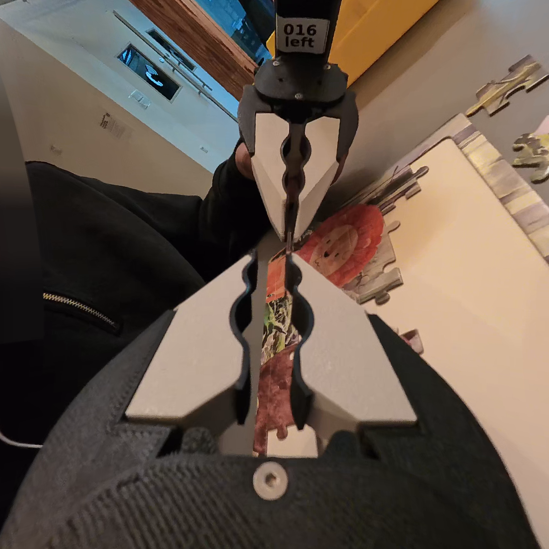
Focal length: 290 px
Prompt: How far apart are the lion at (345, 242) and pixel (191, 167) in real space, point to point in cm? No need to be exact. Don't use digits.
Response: Four hundred eight centimetres.

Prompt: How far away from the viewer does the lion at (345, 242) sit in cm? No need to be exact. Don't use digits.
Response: Twenty-five centimetres.

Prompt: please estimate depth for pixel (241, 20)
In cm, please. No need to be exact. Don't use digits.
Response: Four hundred sixty-nine centimetres.

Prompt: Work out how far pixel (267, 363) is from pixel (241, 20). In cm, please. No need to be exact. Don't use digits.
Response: Six hundred seven centimetres.

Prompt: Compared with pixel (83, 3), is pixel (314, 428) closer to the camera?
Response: Yep.

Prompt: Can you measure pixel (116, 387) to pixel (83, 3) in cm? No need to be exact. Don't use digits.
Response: Five hundred fifty-eight centimetres.

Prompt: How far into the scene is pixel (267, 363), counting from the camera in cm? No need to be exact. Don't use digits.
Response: Twenty-five centimetres.

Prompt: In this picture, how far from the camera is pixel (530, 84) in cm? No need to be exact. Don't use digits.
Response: Eighteen centimetres.

